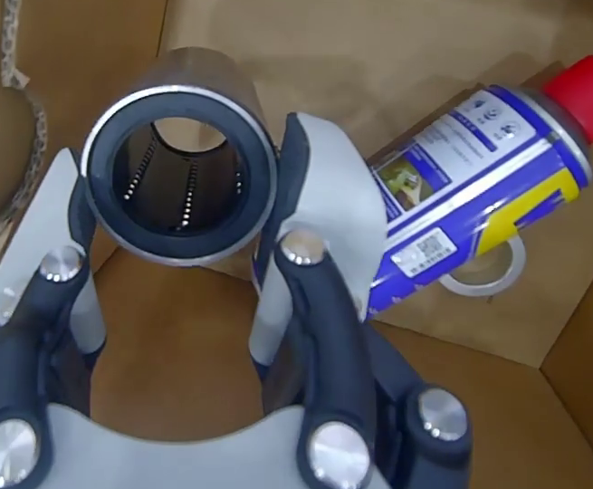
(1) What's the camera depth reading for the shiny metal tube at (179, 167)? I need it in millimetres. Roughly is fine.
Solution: 144mm
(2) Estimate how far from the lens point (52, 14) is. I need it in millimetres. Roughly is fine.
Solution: 120mm
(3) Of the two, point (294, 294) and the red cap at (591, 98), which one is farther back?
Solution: The red cap at (591, 98)
